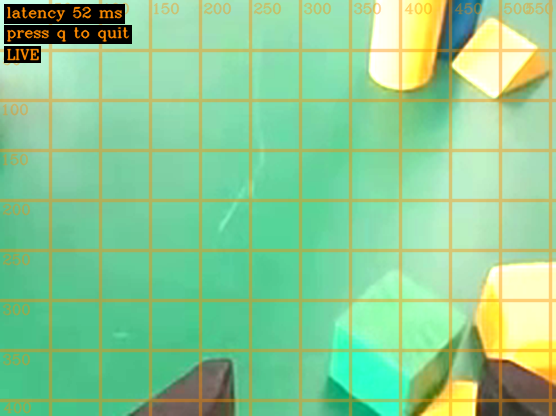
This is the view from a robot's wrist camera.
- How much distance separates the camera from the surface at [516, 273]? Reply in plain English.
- That's 9.1 inches.
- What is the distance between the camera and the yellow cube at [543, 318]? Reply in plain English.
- The yellow cube at [543, 318] sits about 8.6 inches away.
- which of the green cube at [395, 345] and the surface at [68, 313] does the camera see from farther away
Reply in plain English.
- The surface at [68, 313].
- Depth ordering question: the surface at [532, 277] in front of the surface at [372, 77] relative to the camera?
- Yes
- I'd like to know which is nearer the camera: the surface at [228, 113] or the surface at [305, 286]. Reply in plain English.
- The surface at [305, 286], I think.
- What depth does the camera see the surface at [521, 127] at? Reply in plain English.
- Approximately 13.1 inches.
